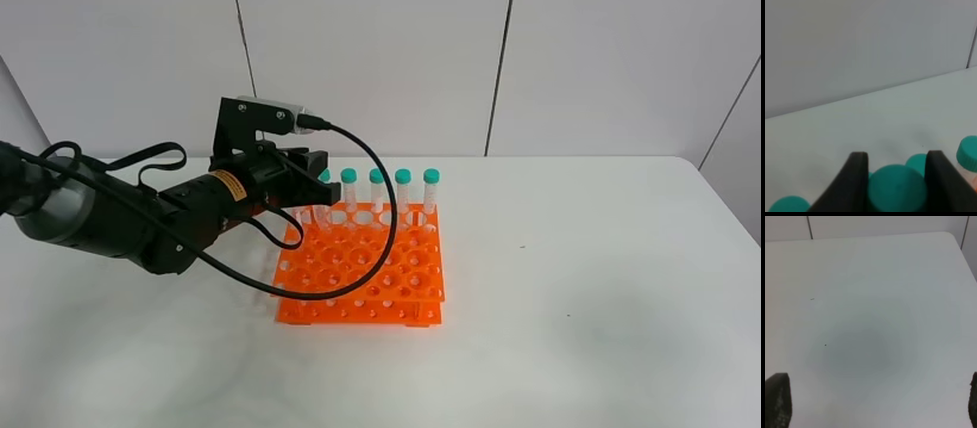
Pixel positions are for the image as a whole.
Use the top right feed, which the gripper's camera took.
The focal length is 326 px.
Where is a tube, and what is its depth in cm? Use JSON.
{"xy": [896, 193], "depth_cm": 10.4}
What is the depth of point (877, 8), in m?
0.368
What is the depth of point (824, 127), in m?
0.378
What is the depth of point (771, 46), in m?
0.338
